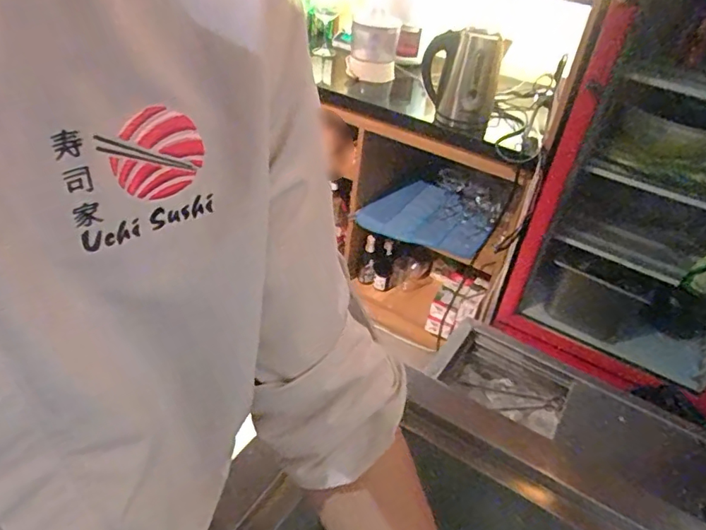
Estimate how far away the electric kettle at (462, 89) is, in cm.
134.0
